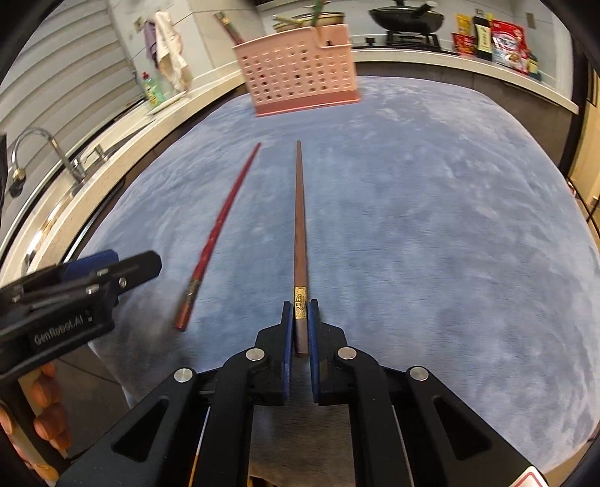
[INFO] point <221, 254> camera range: 0.18 meters
[INFO] point <145, 142> camera distance: 0.39 meters
[INFO] direct distance point <116, 177>–point <221, 254>: 0.39 meters
[INFO] point <353, 187> z distance from camera: 0.19 meters
[INFO] depth at point <494, 298>: 0.11 meters
